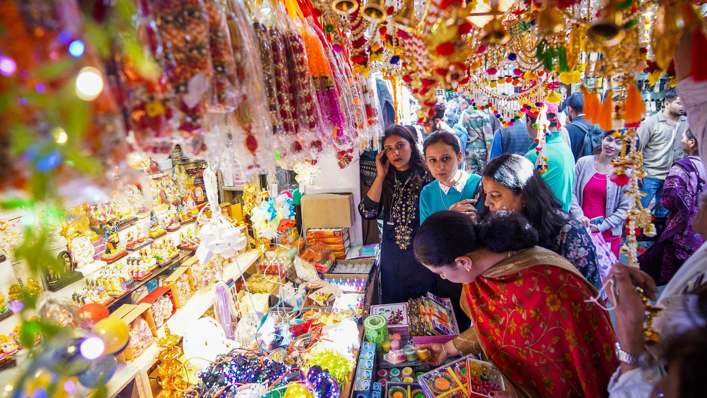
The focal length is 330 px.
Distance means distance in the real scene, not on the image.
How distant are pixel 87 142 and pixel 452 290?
246cm

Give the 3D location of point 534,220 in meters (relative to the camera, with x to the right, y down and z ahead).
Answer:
(0.95, 0.11, 1.75)

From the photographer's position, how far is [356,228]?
3.49 m

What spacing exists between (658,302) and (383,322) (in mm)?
1266

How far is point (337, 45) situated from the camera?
3.76 ft

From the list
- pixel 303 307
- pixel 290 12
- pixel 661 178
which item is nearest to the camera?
pixel 290 12

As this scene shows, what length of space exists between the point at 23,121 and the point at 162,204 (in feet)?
7.02

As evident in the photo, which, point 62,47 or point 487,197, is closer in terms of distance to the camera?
point 62,47

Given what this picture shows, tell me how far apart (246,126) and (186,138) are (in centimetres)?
18

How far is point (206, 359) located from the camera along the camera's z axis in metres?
1.70

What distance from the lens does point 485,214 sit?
6.26ft

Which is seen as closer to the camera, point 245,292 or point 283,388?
point 283,388

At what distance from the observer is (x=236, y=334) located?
6.64 feet

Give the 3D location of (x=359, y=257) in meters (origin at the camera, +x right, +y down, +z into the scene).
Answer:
(0.05, 0.56, 3.18)

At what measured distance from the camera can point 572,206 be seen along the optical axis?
302cm

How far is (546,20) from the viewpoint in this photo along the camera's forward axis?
78 cm

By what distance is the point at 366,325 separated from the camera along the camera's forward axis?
1.90m

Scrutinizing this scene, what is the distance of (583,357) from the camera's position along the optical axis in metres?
1.25

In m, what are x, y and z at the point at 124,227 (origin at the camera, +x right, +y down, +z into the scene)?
(-1.42, 0.18, 2.03)

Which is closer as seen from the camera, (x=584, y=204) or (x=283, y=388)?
(x=283, y=388)

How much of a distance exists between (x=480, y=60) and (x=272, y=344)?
5.96 ft

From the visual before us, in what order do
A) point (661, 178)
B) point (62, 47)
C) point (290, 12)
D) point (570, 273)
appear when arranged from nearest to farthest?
point (62, 47)
point (290, 12)
point (570, 273)
point (661, 178)

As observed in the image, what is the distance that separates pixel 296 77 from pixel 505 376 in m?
1.51
